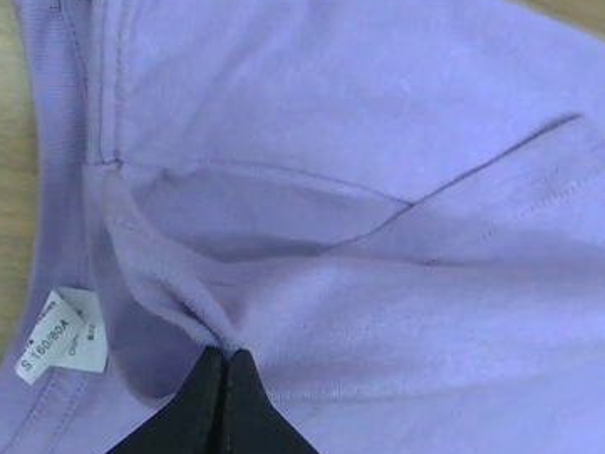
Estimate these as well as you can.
Query: Give the 3D distance separating pixel (356, 451) and pixel (193, 49). (Unit: cm) A rough figure will do.
Result: 15 cm
Query: Give the 3D distance separating pixel (10, 350) and pixel (196, 332). (Unit: cm) A rough figure will do.
Result: 8 cm
Query: Give the 3D distance separating pixel (77, 252) and pixel (4, 412). (Unit: cm) A rough figure will do.
Result: 6 cm
Query: Tell me the distance between the camera and pixel (4, 412). (Unit: cm) A rough figure will do.
Result: 19 cm
Query: Which of these two is further from the camera: pixel (193, 49), pixel (356, 451)?
Result: pixel (356, 451)
